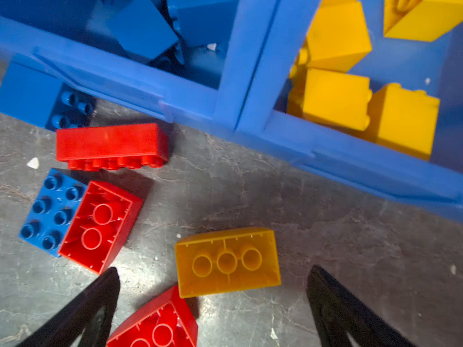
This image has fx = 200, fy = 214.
[request] gripper axis vs the yellow lego seen at x=228, y=260: inside 10 mm?
[reply] no
[request] gripper axis vs the yellow square brick seen at x=332, y=101: inside 41 mm?
[reply] no
[request] From the fingertips, how far forward (along the gripper axis) is the yellow lego seen at x=228, y=260, in mm?
[reply] 26 mm
